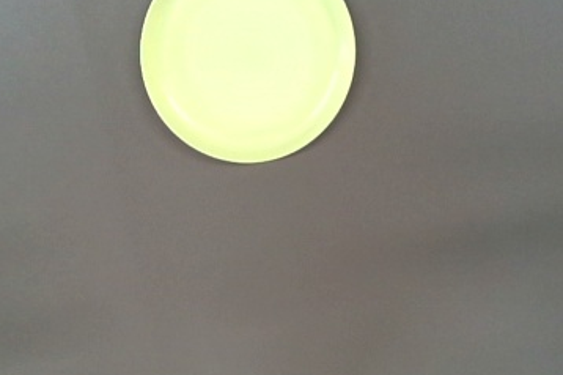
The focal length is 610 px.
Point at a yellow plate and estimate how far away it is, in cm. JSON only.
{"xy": [249, 40], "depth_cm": 53.1}
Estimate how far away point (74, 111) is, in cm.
56.0
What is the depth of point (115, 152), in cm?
57.1
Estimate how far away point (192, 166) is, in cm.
57.2
